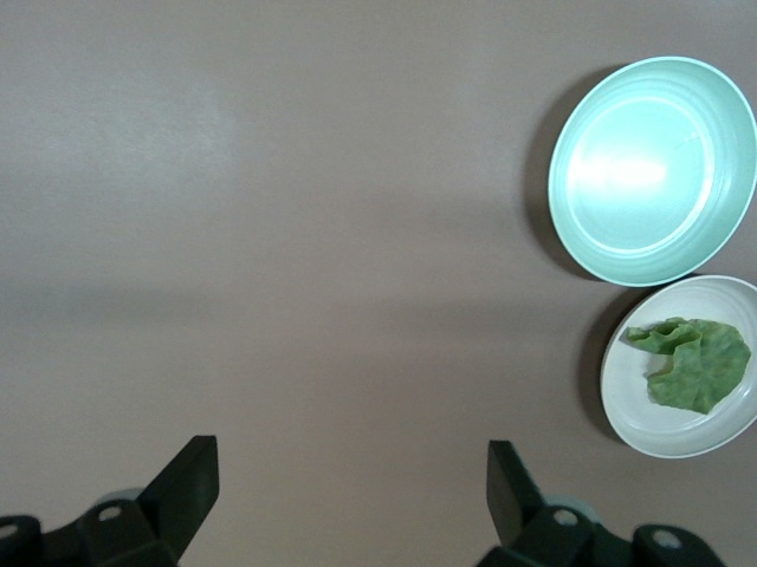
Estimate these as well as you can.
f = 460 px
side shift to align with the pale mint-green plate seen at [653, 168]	26 cm to the right
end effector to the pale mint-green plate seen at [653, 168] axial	27 cm
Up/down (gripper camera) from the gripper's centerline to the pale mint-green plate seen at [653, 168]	up
